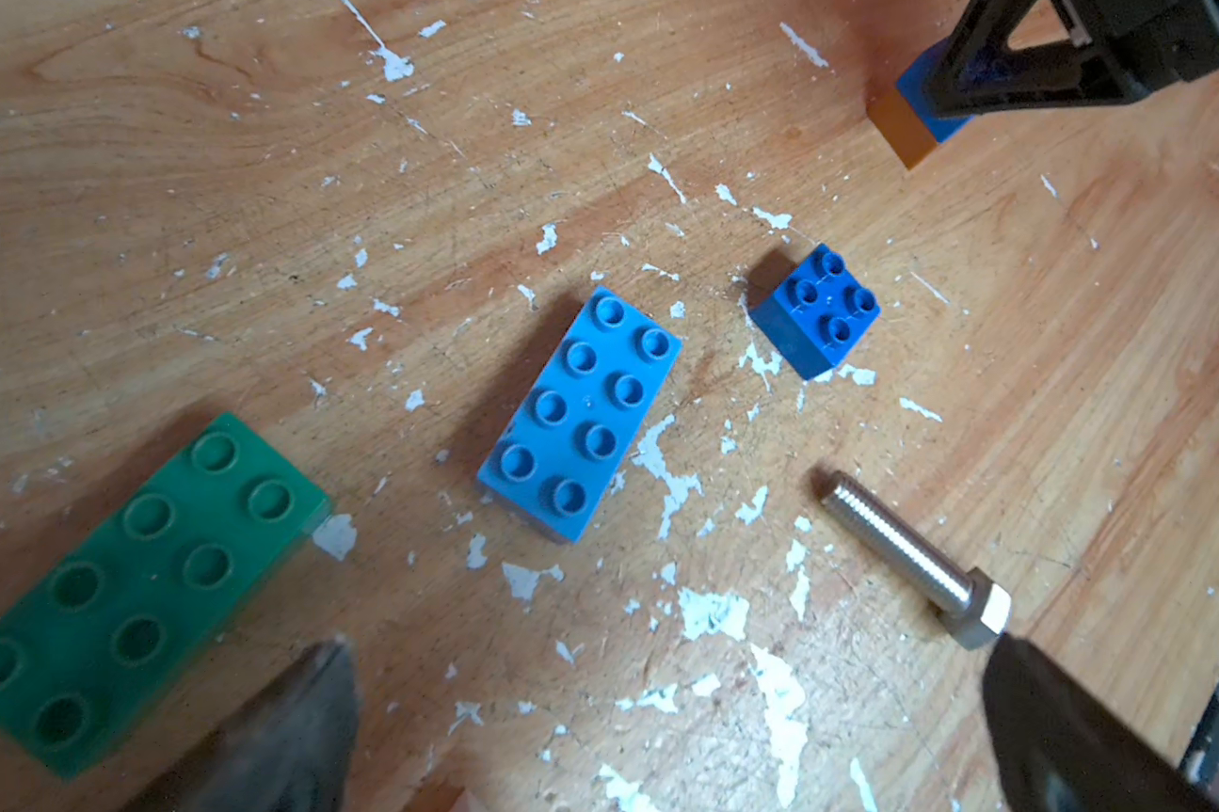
1. If the robot finishes with the grey metal bolt at (969, 598) and moves on to the green brick at (72, 665), is its sideways motion in the image to the right or left?
left
2. Supposing the image were spun a quarter turn four times, would the green brick at (72, 665) lie to the right or left of the grey metal bolt at (969, 598)?
left
3. A helper must lay a rope straight from the camera to one object. Which requires the longest rope, the grey metal bolt at (969, 598) or the green brick at (72, 665)?
the grey metal bolt
